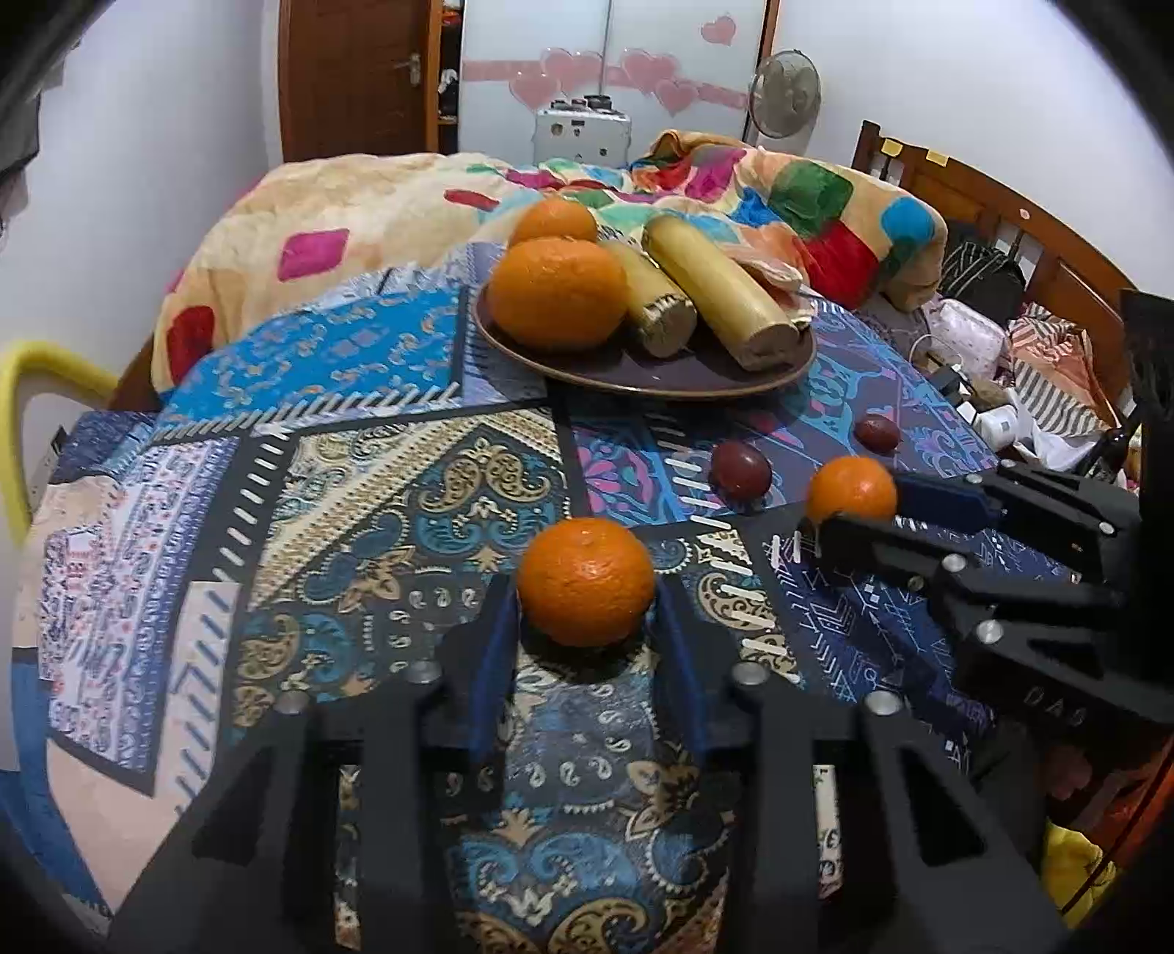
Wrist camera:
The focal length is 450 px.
- Would a finger opening of 20 mm be too small for the orange at column 585, row 574? Return a boolean.
- true
- Up or down in the image: which way must the brown plate at column 703, row 372 move to reach the orange at column 585, row 574?
- down
- The brown plate at column 703, row 372 doesn't move, so does the orange at column 585, row 574 have to travel farther from the camera or closer to the camera to get to it?
- farther
